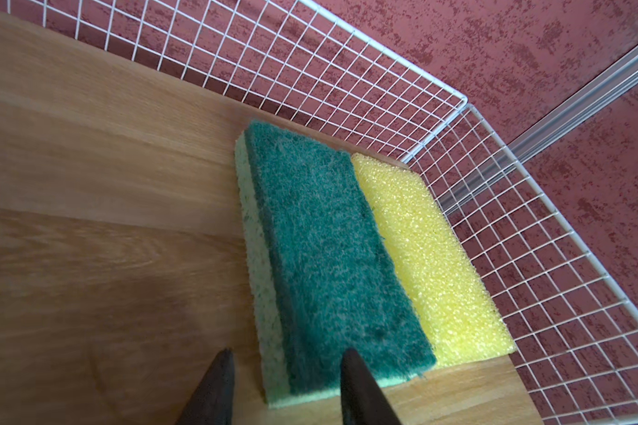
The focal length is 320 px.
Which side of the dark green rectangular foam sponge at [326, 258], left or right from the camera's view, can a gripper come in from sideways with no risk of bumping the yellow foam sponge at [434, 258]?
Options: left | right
left

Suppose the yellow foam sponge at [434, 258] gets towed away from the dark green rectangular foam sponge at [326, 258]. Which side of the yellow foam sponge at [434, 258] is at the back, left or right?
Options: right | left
left

